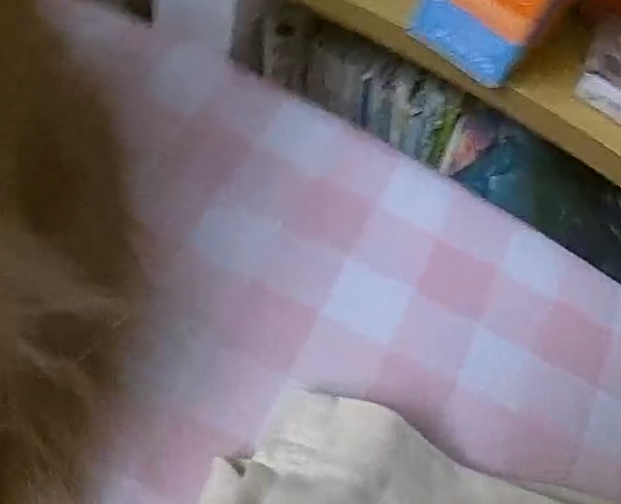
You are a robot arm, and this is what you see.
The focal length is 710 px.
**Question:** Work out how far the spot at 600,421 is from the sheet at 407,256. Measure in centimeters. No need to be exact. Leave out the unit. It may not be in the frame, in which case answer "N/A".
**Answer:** 9

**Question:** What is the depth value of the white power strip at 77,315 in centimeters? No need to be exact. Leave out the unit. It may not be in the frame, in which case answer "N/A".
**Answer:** N/A

